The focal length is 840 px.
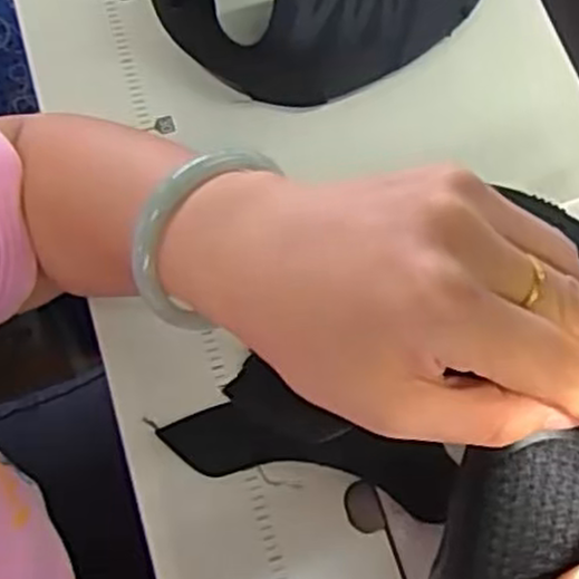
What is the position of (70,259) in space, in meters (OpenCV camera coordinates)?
(-0.090, -0.013, 0.347)

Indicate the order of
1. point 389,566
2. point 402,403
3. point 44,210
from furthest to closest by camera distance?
1. point 389,566
2. point 44,210
3. point 402,403

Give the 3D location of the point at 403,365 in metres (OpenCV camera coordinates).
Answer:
(0.030, 0.020, 0.223)

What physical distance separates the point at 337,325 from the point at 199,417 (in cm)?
22.0

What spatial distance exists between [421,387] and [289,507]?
0.202 metres

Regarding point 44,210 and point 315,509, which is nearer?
point 44,210

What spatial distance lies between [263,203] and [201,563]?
0.726ft

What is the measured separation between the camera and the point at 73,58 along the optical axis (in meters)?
0.507

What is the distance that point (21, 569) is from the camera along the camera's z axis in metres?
0.349

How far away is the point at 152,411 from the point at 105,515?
0.549ft

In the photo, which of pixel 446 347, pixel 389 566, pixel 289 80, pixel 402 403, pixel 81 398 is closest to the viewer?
pixel 446 347

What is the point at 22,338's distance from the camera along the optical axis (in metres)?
0.835

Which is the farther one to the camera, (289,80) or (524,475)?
(289,80)

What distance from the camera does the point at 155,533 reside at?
41.3 centimetres

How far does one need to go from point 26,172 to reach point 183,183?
0.110 meters

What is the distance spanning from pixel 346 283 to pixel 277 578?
235mm

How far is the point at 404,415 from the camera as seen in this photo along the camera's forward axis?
24.1 cm

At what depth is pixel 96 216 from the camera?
1.100 ft

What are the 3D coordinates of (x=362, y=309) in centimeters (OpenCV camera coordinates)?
(1.9, 0.5, 22.0)

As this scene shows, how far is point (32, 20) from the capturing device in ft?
1.686

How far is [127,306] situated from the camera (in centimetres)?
44.1

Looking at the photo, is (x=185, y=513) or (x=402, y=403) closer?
(x=402, y=403)

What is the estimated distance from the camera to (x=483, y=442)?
0.800ft
